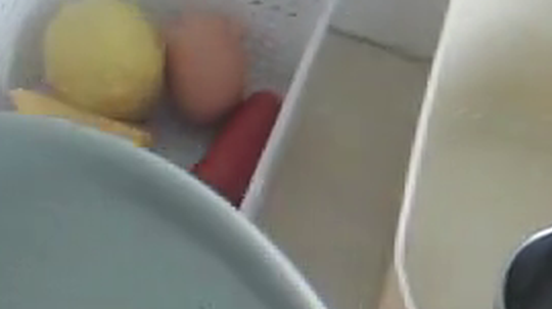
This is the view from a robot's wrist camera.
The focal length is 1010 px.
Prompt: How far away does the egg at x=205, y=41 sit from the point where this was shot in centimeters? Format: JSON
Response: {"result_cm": 50.0}

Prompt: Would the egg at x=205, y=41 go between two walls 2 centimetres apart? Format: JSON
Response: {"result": false}

